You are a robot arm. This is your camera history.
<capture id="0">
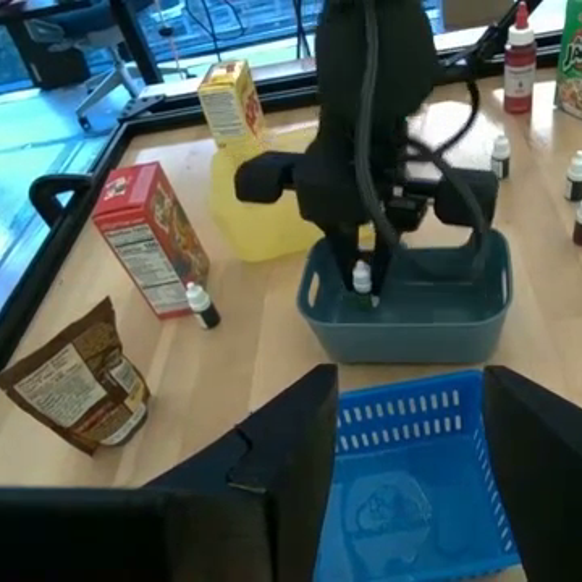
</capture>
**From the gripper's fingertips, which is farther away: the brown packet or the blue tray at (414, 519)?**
The brown packet.

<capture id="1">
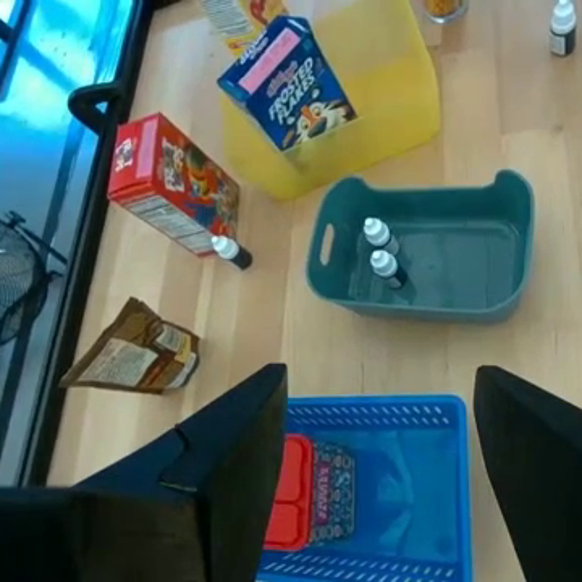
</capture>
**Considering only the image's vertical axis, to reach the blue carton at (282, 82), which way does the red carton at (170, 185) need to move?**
Up.

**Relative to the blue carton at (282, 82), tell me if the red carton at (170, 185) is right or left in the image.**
Left.

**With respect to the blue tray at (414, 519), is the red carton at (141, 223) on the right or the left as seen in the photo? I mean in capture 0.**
Left.

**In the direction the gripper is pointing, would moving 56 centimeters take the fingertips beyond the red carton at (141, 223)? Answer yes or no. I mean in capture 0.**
Yes.

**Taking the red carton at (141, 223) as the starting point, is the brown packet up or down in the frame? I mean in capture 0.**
Down.

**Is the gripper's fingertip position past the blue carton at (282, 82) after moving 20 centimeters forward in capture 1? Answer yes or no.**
No.

